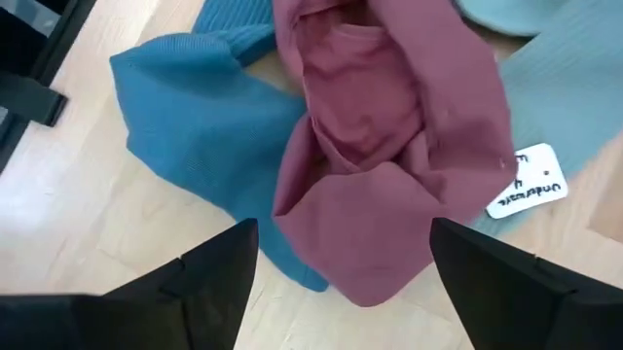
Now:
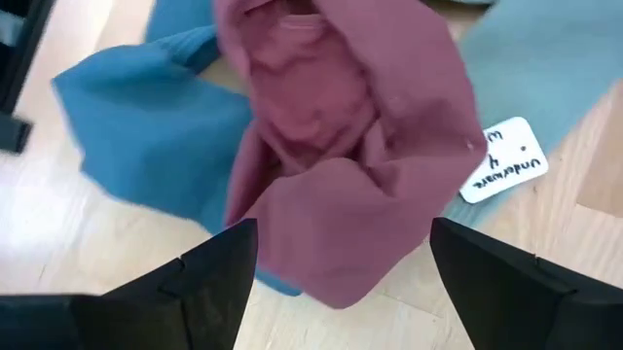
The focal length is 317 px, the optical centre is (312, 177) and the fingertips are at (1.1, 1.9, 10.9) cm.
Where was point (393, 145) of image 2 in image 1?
[433, 156]
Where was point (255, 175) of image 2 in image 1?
[303, 170]
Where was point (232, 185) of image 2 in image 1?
[279, 178]
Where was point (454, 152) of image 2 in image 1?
[489, 169]
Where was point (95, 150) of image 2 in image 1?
[143, 129]
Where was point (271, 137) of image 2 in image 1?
[322, 135]
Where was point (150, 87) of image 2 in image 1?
[203, 75]
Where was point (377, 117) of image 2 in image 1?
[422, 128]
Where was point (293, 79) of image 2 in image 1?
[344, 84]
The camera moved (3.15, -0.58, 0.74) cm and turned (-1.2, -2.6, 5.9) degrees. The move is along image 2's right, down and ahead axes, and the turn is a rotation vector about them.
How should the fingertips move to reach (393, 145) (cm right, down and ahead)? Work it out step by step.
In image 1: (433, 156)
Lens distortion: small
With the camera's turn undone = (433, 156) rotated by (1.2, 2.6, -5.9) degrees = (447, 136)
Parallax in x = 447 - 393 = 54 px
Pixels from centre = 447 - 312 = 135 px
Depth = (focal length * move right - pixels from centre * move ahead) / parallax = (317 * 3.15 - 135 * 0.74) / 54 = (998.55 - 99.9) / 54 = 898.65 / 54 = 16.6 cm
Right of the camera = (x - centre x) * depth / focal length = (393 - 312) * 16.6 / 317 = 4.2 cm
Down from the camera = (y - centre y) * depth / focal length = (145 - 177) * 16.6 / 317 = -1.7 cm
From the fingertips = (right, down, depth) - fingertips = (4.2, -1.7, 16.6) - (1.1, 1.9, 10.9) = (3.1, -3.6, 5.7) cm
Between the fingers? no
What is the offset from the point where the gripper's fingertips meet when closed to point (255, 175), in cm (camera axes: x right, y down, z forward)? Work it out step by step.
In image 1: (303, 170)
Lens distortion: small
With the camera's turn undone = (303, 170) rotated by (1.2, 2.6, -5.9) degrees = (316, 164)
Parallax in x = 316 - 255 = 61 px
Pixels from centre = 316 - 312 = 4 px
Depth = (focal length * move right - pixels from centre * move ahead) / parallax = (317 * 3.15 - 4 * 0.74) / 61 = (998.55 - 2.96) / 61 = 995.59 / 61 = 16.3 cm
Right of the camera = (x - centre x) * depth / focal length = (255 - 312) * 16.3 / 317 = -2.9 cm
Down from the camera = (y - centre y) * depth / focal length = (175 - 177) * 16.3 / 317 = -0.1 cm
From the fingertips = (right, down, depth) - fingertips = (-2.9, -0.1, 16.3) - (1.1, 1.9, 10.9) = (-4.0, -2.0, 5.4) cm
Between the fingers? no
